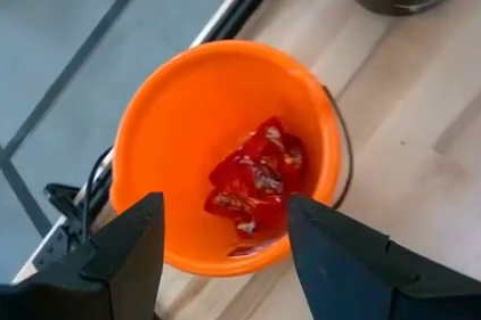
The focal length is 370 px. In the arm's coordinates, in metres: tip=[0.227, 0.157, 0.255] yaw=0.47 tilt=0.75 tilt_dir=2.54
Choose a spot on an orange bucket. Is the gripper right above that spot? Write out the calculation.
Orange bucket: pixel (168, 152)
Spot straight below the gripper: (322, 240)
Offset right in the image ≈ -0.115 m
Offset up in the image ≈ 0.075 m
Image right, in the arm's axes = (cos(yaw), sin(yaw)) = (cos(0.47), sin(0.47)) = (0.892, 0.453)
Image up, in the arm's axes = (-sin(yaw), cos(yaw)) = (-0.453, 0.892)
Move = offset right × image right + offset up × image up = -0.115 × (0.892, 0.453) + 0.075 × (-0.453, 0.892) = (-0.137, 0.015) m
Goal = tip + move = (0.227, 0.157) + (-0.137, 0.015) = (0.090, 0.172) m
Distance to move = √((-0.137)² + 0.015²) = 0.138 m
Lined up (within 0.02 m)? 0.138 ≥ 0.02, so no
